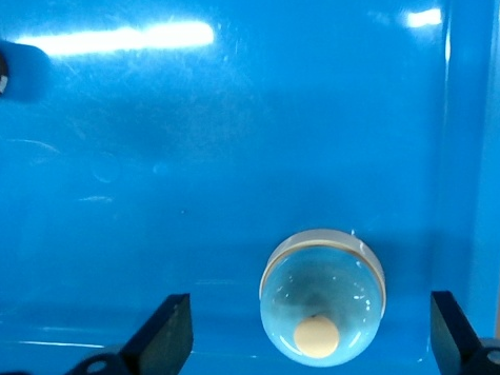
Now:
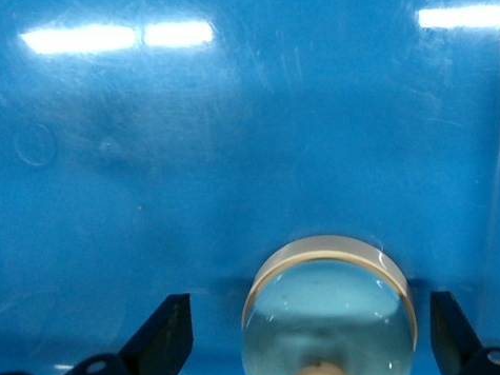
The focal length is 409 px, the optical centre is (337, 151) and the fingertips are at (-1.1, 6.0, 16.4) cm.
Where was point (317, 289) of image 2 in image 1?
[313, 268]
